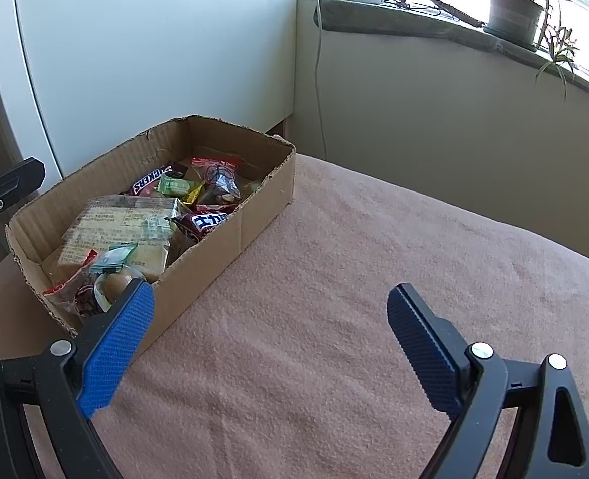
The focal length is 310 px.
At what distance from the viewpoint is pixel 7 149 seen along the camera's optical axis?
21.7 centimetres

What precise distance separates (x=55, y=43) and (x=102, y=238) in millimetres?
223

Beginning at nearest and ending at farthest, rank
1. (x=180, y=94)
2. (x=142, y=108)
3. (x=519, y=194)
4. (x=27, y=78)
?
(x=27, y=78) → (x=142, y=108) → (x=180, y=94) → (x=519, y=194)

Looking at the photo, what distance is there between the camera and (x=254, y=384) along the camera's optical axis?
19.3cm

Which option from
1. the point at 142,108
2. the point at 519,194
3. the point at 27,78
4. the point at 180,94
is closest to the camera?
the point at 27,78

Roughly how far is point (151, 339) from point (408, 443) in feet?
0.64

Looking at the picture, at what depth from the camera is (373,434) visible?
6.76 inches

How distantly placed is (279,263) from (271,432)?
144 millimetres

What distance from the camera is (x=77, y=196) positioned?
25.5cm

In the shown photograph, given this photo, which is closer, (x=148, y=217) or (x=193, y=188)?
(x=148, y=217)

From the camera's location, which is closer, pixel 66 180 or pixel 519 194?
pixel 66 180

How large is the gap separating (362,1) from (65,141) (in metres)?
0.71

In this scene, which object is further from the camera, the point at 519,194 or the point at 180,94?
the point at 519,194

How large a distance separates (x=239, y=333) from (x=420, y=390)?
141 mm

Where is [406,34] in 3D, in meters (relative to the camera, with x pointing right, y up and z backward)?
(0.251, 0.423, -0.522)

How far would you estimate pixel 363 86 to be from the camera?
0.64 metres

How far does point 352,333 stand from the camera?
228 mm

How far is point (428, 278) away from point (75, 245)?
1.019 ft

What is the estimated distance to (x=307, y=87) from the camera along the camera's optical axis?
27.68 inches

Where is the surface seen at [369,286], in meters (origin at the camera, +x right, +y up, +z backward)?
(0.065, -0.041, -0.259)

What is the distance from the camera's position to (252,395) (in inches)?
7.38

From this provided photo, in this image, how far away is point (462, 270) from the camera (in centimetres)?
27.3

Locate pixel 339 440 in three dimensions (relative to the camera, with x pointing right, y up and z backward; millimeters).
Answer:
(31, -130, -168)
